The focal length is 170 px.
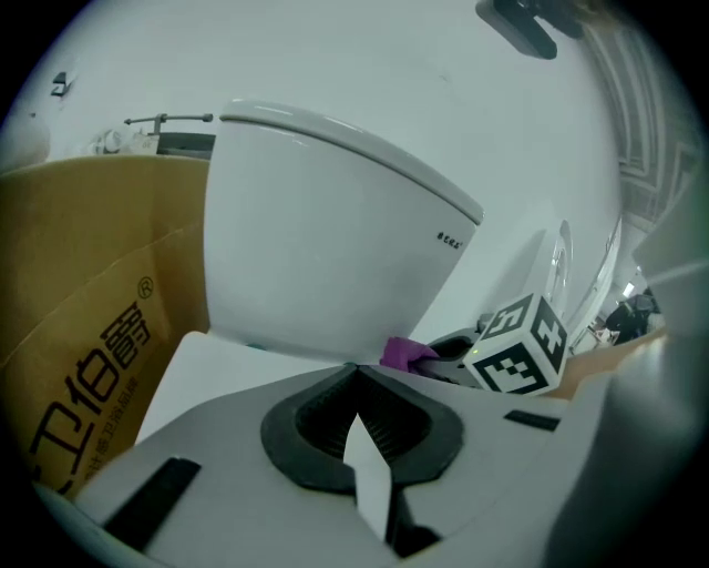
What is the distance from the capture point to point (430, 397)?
0.212ft

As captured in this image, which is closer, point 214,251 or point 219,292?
point 214,251

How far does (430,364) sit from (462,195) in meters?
0.230

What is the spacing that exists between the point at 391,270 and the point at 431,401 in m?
0.171

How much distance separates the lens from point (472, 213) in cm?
19.2

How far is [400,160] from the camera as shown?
0.503ft

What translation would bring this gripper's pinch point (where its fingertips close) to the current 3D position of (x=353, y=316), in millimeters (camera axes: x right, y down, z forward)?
(-11, -1, 137)

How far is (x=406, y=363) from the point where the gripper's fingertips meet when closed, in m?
0.151

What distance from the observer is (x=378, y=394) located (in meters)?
0.081

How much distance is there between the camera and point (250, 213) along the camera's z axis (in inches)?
6.36

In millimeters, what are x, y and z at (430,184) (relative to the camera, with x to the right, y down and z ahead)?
(87, -113, 169)

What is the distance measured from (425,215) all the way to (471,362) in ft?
0.552

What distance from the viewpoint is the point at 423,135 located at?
0.984 feet

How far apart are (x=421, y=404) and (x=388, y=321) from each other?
0.204 m

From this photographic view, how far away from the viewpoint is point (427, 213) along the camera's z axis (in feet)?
0.613

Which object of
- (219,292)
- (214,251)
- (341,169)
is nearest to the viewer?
(341,169)

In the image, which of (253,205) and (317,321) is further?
(317,321)

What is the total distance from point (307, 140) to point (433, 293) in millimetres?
259

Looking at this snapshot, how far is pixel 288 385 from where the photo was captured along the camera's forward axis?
0.077 m

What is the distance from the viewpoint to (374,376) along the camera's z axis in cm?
8.8

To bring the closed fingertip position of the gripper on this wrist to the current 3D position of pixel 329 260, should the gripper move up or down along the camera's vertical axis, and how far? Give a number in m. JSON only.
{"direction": "up", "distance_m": 0.080}

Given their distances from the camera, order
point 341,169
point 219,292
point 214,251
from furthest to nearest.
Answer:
1. point 219,292
2. point 214,251
3. point 341,169

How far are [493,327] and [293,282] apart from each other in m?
0.237

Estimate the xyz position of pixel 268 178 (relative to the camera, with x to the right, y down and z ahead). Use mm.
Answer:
(-91, -108, 146)

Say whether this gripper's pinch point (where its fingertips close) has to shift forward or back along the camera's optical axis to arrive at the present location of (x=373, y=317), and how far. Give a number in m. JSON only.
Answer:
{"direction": "forward", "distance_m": 0.144}

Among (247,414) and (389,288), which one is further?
(389,288)

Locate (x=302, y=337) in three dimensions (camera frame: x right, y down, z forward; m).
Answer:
(-0.085, 0.090, 0.255)
